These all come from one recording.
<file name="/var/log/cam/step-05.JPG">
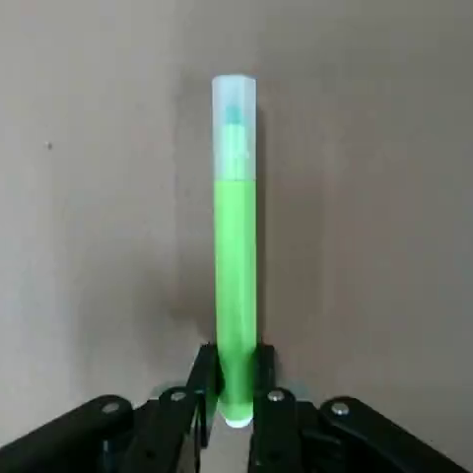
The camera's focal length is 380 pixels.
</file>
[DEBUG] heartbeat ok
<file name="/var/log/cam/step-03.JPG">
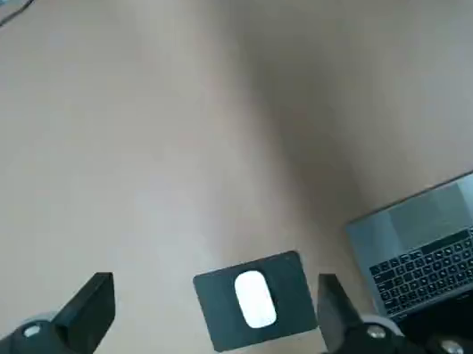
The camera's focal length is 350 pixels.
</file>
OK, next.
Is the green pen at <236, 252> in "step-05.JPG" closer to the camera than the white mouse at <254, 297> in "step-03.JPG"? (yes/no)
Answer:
Yes
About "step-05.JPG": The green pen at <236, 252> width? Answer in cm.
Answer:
About 1.5 cm
